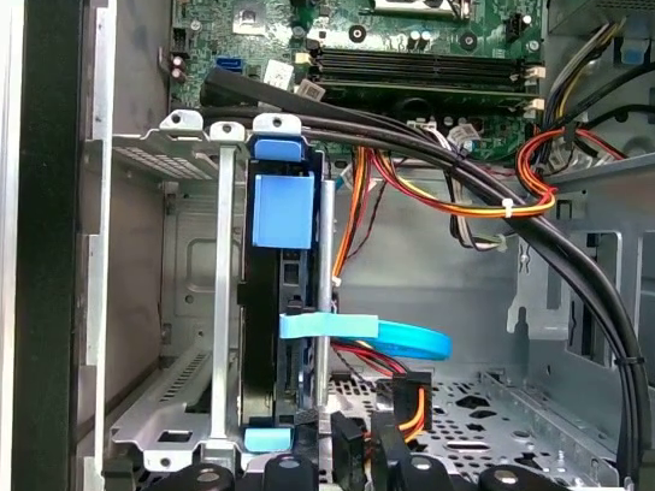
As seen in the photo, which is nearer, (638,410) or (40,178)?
(40,178)

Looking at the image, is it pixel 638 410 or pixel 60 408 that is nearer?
pixel 60 408

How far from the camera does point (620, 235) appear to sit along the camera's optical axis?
0.780 feet

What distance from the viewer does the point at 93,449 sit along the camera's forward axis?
0.161 meters

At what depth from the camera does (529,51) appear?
1.050ft

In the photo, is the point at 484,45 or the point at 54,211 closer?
the point at 54,211

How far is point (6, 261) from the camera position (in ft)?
1.034

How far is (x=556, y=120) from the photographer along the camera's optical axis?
0.310 m

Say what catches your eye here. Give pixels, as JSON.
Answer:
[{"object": "light blue flat cable", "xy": [396, 338]}]

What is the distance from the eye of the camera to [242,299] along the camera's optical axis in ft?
0.574

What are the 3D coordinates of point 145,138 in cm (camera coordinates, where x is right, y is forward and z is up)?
(-6.6, 16.9, 3.8)

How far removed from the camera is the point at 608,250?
10.92 inches

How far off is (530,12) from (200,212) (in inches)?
10.30

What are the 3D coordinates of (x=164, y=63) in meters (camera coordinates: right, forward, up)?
(-0.101, 0.291, 0.113)

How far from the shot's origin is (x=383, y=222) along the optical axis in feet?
1.096

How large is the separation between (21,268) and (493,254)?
11.31 inches

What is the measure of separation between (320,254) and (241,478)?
91 mm

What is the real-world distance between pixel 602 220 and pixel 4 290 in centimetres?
37.4
